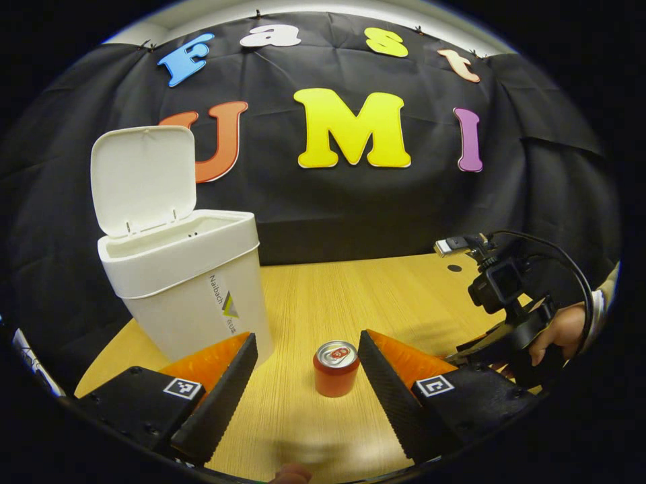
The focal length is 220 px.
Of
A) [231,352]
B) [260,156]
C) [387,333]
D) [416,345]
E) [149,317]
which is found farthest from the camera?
[260,156]

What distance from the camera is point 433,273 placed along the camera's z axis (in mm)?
614

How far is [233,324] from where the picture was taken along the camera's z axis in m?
0.246

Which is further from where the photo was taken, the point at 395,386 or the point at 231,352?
the point at 231,352

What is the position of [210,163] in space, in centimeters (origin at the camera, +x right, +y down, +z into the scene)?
(-33.0, -26.8, 53.7)

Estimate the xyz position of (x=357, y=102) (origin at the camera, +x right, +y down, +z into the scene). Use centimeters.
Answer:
(11.3, -48.1, 51.9)

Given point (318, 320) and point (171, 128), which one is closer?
point (171, 128)

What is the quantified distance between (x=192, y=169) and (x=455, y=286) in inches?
28.59

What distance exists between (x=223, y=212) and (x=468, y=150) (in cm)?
82.1

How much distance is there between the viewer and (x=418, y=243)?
0.718 metres

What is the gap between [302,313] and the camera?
0.470 metres

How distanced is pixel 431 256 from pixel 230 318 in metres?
0.717

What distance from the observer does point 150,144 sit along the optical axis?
22.5 cm

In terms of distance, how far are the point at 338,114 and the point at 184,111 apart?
50.6 cm

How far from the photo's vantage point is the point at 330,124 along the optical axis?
53.4 centimetres

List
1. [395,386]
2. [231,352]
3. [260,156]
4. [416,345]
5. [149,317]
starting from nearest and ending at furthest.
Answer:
[395,386], [231,352], [149,317], [416,345], [260,156]

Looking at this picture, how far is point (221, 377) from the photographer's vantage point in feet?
0.256

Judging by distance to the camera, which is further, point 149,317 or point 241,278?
point 241,278

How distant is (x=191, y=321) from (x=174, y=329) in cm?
2.4

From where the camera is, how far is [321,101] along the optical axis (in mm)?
509

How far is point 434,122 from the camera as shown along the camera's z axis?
1.815ft

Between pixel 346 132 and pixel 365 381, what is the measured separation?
673 mm

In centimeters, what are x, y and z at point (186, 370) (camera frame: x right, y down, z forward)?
(-7.0, 7.7, 7.6)
